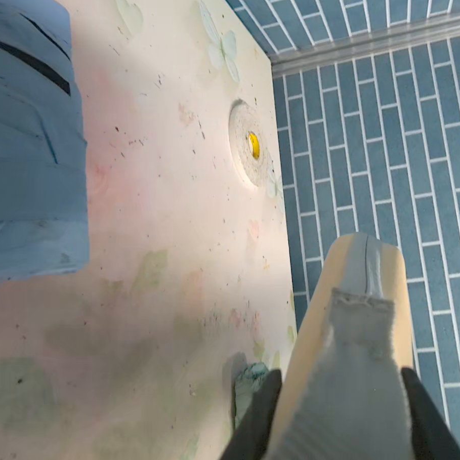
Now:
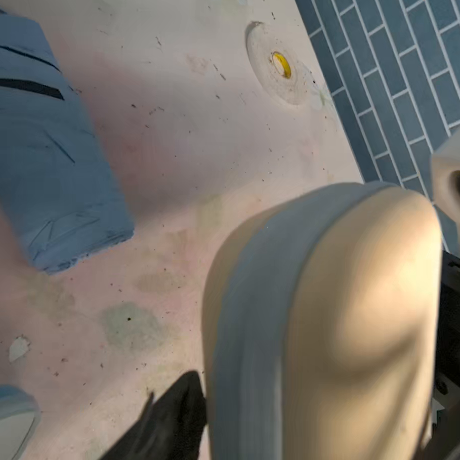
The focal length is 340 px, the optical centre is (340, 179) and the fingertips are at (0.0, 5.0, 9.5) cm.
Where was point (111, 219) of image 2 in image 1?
[70, 241]
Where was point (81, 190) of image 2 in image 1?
[52, 197]
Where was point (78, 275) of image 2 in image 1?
out of view
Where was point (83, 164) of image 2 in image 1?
[65, 170]
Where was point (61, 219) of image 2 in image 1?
[17, 223]
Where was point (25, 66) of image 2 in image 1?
[44, 46]
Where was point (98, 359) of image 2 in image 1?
out of view
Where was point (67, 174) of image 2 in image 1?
[45, 174]
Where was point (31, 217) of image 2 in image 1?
out of view
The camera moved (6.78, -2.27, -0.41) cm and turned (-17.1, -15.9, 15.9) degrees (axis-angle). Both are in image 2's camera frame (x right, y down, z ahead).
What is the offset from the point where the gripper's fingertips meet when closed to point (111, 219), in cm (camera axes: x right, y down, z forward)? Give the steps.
In image 1: (70, 241)
Lens distortion: small
Corrected for the turn = (70, 241) rotated by (17.1, 15.9, -15.9) degrees = (213, 185)
Shift in x = 213 - 111 = 102 px
Pixels from centre = 213 - 340 = -127 px
Depth = (focal length * move right - pixels from centre * move ahead) / shift = (340 * 6.78 - (-127) * (-0.41)) / 102 = (2305.2 - 52.07) / 102 = 2253.13 / 102 = 22.1 cm
Right of the camera ≈ -14.8 cm
Down from the camera ≈ 2.4 cm
From the fingertips = (right, down, depth) - fingertips = (-14.8, 2.4, 22.1) - (0.0, 5.0, 9.5) = (-14.8, -2.6, 12.6) cm
Between the fingers? no
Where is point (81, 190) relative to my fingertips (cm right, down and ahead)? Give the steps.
In image 1: (52, 197)
Lens distortion: small
Corrected for the turn = (52, 197) rotated by (17.1, 15.9, -15.9) degrees = (186, 155)
Shift in x = 186 - 81 = 105 px
Pixels from centre = 186 - 340 = -154 px
Depth = (focal length * move right - pixels from centre * move ahead) / shift = (340 * 6.78 - (-154) * (-0.41)) / 105 = (2305.2 - 63.14) / 105 = 2242.06 / 105 = 21.4 cm
Right of the camera = (x - centre x) * depth / focal length = (81 - 340) * 21.4 / 340 = -16.3 cm
Down from the camera = (y - centre y) * depth / focal length = (190 - 179) * 21.4 / 340 = 0.7 cm
From the fingertips = (right, down, depth) - fingertips = (-16.3, 0.7, 21.4) - (0.0, 5.0, 9.5) = (-16.3, -4.3, 11.9) cm
Between the fingers? no
